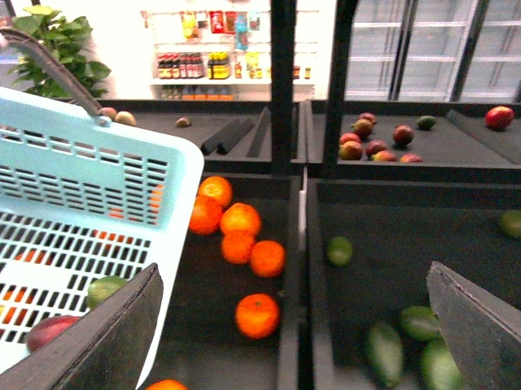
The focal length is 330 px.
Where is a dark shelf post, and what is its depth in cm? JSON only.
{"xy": [282, 14], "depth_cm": 65.2}
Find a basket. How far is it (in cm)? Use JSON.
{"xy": [98, 191], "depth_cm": 46.3}
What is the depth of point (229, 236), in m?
0.603
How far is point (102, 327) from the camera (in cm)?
7.2
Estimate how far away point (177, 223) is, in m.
0.352
